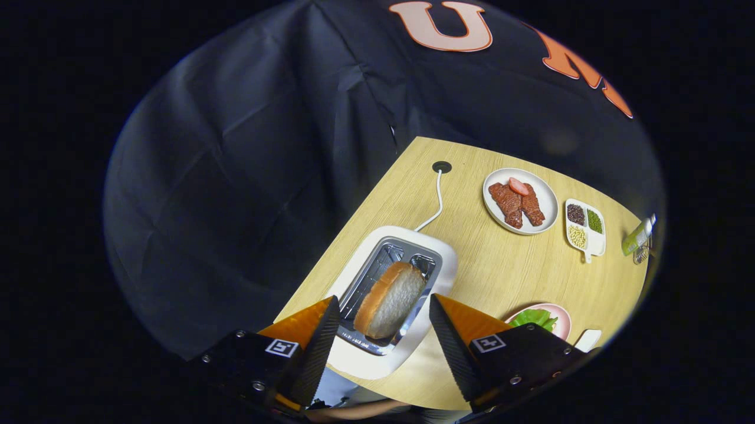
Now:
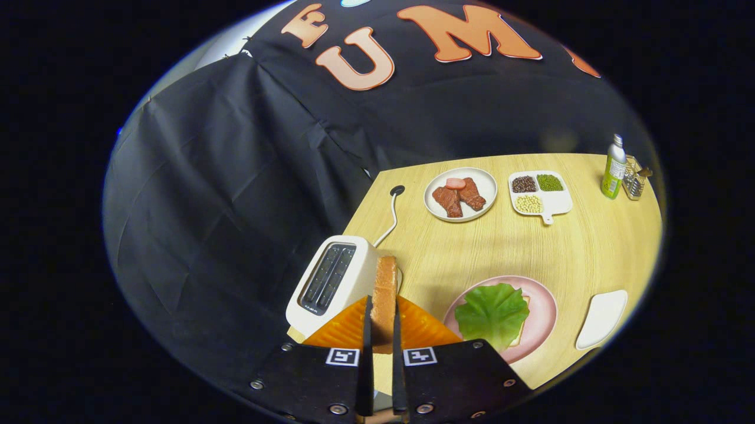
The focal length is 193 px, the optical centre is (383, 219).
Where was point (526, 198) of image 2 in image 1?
[576, 230]
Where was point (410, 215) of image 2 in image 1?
[460, 205]
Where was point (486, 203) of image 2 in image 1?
[544, 221]
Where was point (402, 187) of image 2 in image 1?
[448, 165]
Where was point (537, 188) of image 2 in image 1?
[585, 223]
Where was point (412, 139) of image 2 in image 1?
[465, 114]
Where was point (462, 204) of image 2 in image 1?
[522, 213]
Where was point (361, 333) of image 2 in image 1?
on the gripper
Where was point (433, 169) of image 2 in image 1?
[486, 158]
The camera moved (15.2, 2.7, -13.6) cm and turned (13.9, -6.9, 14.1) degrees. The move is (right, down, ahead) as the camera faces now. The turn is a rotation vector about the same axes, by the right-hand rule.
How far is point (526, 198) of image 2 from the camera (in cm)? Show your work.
Same point in image 1: (576, 230)
Lens distortion: too large to triangulate
Depth by eye ≈ 36.4 cm
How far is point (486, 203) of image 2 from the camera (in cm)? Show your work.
Same point in image 1: (544, 221)
Lens distortion: too large to triangulate
Depth by eye ≈ 42.5 cm
